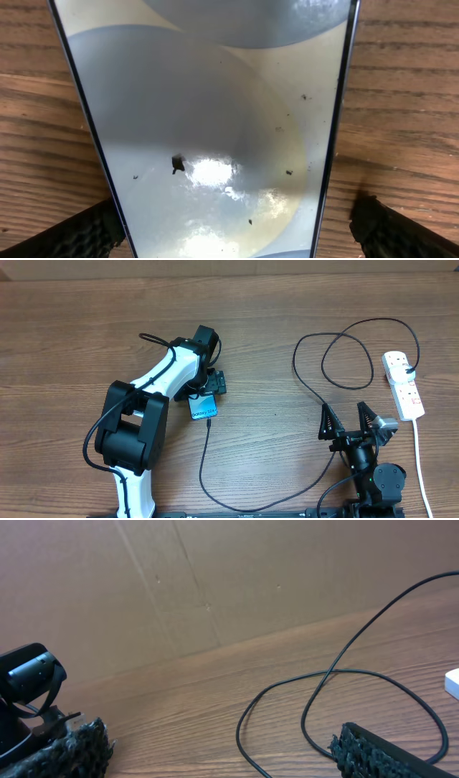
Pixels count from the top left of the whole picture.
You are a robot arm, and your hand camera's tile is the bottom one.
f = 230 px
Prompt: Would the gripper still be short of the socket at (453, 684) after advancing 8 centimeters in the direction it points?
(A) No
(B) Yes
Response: (B) Yes

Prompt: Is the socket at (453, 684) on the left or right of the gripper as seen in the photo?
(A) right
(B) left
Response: (A) right

